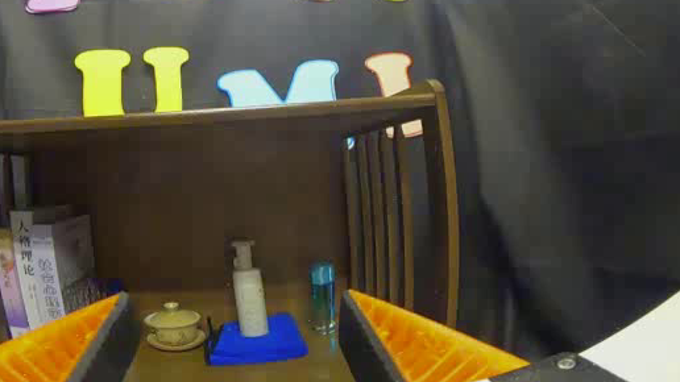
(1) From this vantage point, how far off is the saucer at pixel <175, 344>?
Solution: 568mm.
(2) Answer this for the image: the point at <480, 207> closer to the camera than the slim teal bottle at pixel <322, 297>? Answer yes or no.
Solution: No.
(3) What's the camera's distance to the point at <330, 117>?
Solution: 412mm.
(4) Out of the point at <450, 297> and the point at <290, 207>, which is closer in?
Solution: The point at <450, 297>.
